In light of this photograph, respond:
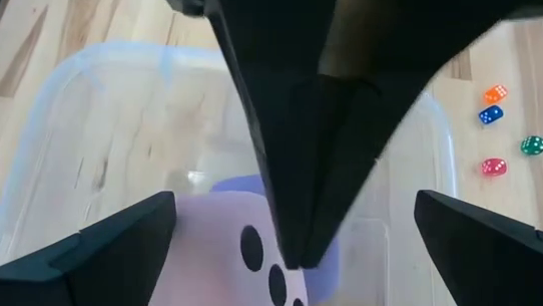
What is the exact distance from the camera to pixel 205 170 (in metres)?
0.288

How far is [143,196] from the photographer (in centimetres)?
27.8

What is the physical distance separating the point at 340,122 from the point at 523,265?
0.161 ft

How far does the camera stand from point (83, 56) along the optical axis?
148 millimetres

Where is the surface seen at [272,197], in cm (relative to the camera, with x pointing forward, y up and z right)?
(7.5, -1.0, 0.0)

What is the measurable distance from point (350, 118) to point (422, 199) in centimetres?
5.5

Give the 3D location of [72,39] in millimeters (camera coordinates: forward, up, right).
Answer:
(316, 112, -197)

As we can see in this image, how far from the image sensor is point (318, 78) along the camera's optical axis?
62 mm

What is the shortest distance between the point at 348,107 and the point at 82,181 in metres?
0.279

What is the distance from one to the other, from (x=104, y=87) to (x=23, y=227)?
137 millimetres

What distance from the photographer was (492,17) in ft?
0.183

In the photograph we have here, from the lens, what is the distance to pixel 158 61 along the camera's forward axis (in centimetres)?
15.2

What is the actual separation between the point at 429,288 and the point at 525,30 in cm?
30.5

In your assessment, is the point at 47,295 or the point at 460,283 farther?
the point at 460,283

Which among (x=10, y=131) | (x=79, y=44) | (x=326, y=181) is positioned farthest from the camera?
(x=79, y=44)

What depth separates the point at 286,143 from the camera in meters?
0.068

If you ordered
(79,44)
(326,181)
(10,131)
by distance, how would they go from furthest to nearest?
(79,44), (10,131), (326,181)

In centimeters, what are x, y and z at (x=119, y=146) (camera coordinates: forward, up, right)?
(28.9, 0.5, -13.6)

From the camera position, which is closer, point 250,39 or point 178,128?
point 250,39

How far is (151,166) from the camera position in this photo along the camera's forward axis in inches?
11.26

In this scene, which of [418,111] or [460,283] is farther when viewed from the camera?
[418,111]

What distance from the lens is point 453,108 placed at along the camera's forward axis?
323mm

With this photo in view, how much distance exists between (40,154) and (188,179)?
13.2cm
